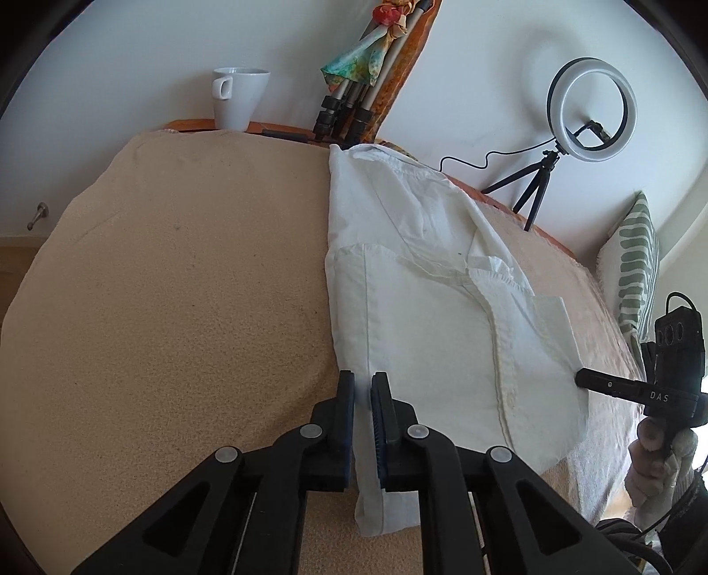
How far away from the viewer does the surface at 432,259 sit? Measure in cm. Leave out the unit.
22.0
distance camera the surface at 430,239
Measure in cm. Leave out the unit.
24.8
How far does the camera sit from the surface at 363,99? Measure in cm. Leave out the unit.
30.5
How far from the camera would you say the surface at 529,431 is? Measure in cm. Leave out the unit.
14.9
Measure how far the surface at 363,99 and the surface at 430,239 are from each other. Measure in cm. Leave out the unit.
24.4
